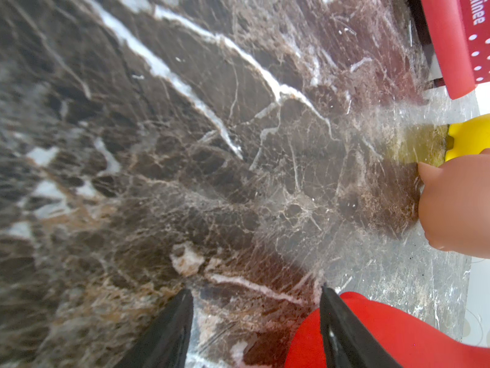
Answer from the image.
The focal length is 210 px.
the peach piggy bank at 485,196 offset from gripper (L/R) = 9.5in to the right
